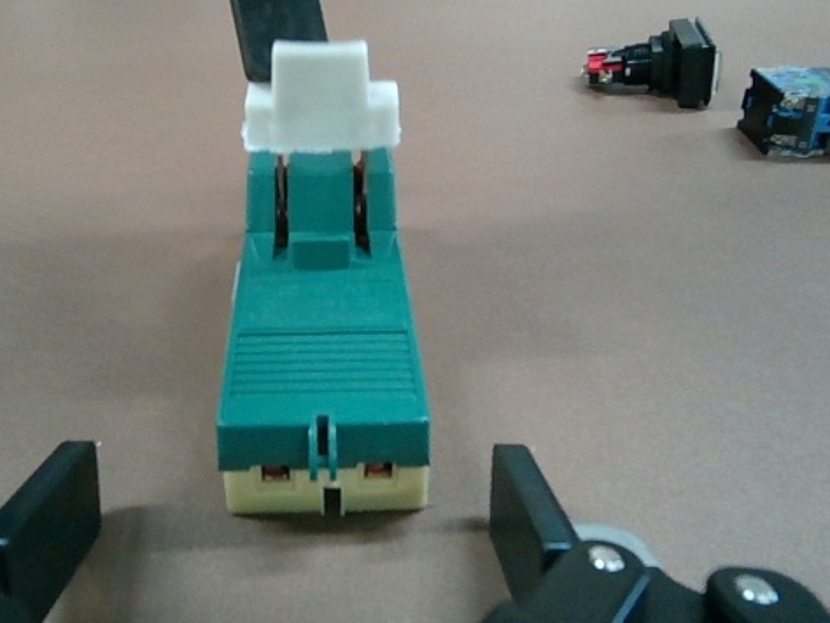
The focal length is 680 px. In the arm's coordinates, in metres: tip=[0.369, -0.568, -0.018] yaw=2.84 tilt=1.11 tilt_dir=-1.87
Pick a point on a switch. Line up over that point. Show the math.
Switch: pixel (324, 363)
Going straight down, the gripper lands at: (295, 486)
Error right in the picture ≈ 0.009 m
Error up in the picture ≈ 0.003 m
Picture right, in the arm's axes = (cos(yaw), sin(yaw)) = (cos(2.84), sin(2.84)) = (-0.955, 0.297)
Picture up, in the arm's axes = (-sin(yaw), cos(yaw)) = (-0.297, -0.955)
Move = error right × picture right + error up × picture up = 0.009 × (-0.955, 0.297) + 0.003 × (-0.297, -0.955) = (-0.009, 0.000) m
Goal = tip + move = (0.369, -0.568) + (-0.009, 0.000) = (0.360, -0.568) m
Length of the move = √((-0.009)² + 0.000²) = 0.009 m
Already lined up (within 0.02 m)? 0.009 < 0.02, so yes
